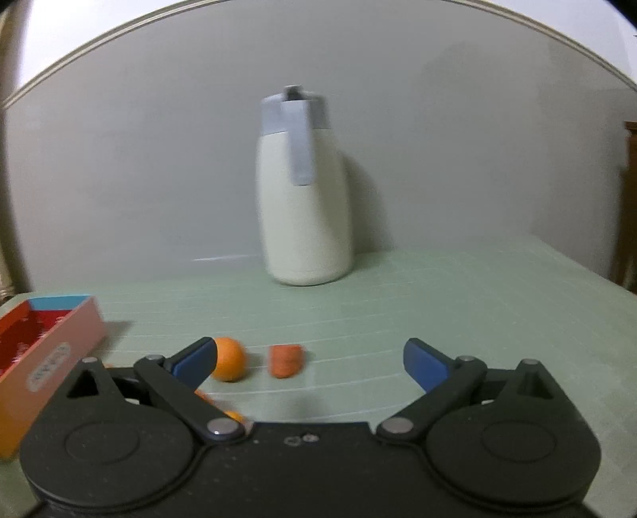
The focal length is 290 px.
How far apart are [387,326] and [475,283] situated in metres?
0.17

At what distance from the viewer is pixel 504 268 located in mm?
394

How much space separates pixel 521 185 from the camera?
19.47 inches

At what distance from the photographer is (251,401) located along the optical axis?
21.3cm

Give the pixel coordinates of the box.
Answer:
(52, 351)

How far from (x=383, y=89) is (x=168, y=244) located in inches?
19.22

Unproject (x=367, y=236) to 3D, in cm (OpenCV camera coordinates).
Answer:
(9.9, -6.3, 52.3)

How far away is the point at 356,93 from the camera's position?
441 mm

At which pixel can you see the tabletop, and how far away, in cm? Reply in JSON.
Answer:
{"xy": [458, 303], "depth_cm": 31.8}

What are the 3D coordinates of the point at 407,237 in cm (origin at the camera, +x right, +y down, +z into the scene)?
(17.6, -6.2, 52.6)

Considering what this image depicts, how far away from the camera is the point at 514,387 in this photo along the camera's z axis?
64 mm

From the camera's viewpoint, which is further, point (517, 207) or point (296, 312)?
point (517, 207)

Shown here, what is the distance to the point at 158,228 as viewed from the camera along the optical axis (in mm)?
509

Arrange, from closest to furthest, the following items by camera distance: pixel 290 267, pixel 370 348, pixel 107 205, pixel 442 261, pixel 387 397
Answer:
pixel 387 397 → pixel 370 348 → pixel 290 267 → pixel 442 261 → pixel 107 205

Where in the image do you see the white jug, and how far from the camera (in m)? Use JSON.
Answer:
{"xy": [307, 223], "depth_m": 0.376}

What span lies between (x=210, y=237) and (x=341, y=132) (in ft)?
0.98

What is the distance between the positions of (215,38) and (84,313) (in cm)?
49.8

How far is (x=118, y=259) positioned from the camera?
526 mm

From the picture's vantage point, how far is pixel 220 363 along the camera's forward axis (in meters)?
0.22

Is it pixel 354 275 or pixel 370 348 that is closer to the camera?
pixel 370 348
